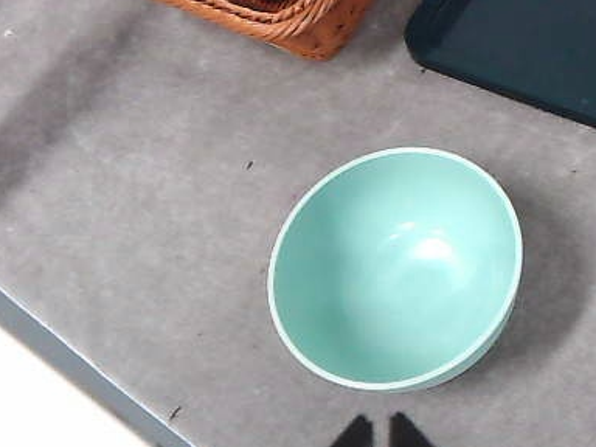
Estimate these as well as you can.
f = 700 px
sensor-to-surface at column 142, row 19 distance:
56 centimetres
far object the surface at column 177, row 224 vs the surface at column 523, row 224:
The surface at column 177, row 224
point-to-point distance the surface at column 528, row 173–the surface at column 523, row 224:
3 centimetres
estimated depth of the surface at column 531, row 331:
32 centimetres
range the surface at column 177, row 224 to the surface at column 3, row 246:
14 centimetres
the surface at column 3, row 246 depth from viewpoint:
50 centimetres
